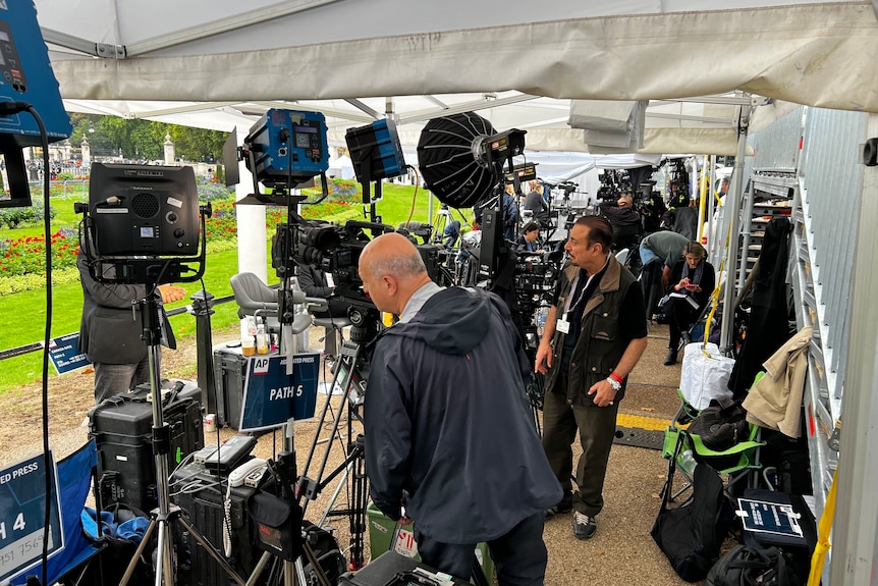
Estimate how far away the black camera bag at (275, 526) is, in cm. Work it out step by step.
Endpoints: (275, 494), (275, 554)
Physical size ≈ 20.9 cm
Size in the image = 554 - 494 = 60 px
Focal length ≈ 610 px
Depth = focal length · physical size / size in the image = 610 · 20.9 / 60 = 212.5 cm
